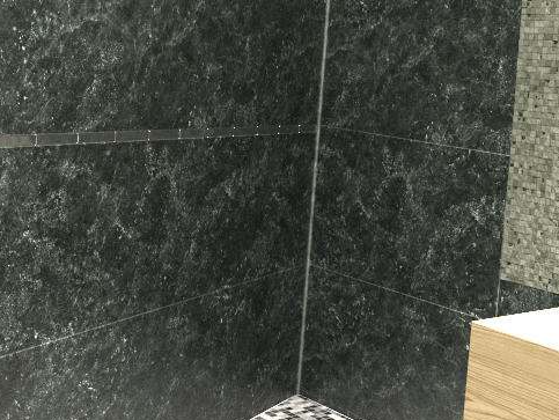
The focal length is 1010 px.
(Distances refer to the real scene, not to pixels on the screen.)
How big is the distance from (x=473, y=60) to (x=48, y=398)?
1.61 meters

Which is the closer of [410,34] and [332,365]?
[410,34]

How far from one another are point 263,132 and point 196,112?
0.41 m

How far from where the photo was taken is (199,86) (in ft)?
10.9

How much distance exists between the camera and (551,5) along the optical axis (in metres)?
3.01

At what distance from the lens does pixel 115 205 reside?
3.05 m

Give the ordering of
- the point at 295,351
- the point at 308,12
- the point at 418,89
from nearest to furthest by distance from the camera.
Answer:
the point at 418,89
the point at 308,12
the point at 295,351

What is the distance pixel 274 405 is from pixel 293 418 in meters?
0.14

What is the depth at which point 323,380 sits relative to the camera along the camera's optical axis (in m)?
4.05

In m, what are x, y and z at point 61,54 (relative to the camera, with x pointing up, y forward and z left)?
(0.40, 2.78, 0.54)

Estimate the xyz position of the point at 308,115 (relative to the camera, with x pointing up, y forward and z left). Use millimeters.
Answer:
(362, 3951, -109)

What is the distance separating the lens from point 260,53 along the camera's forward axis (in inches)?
142

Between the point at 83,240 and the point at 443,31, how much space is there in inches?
52.8

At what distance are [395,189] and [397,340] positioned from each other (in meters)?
0.54

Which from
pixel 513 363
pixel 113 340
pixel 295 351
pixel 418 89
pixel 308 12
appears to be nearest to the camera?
pixel 513 363

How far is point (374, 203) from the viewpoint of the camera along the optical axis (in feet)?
12.3

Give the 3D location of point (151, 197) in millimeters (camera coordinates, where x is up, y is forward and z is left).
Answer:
(41, 3190, 367)

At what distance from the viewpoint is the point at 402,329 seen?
364 centimetres

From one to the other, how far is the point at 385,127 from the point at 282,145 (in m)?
0.39

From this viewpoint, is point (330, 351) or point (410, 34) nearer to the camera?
point (410, 34)

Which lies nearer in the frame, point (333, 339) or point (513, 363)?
point (513, 363)

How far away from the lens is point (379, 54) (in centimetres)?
371

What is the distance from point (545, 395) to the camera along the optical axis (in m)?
2.24
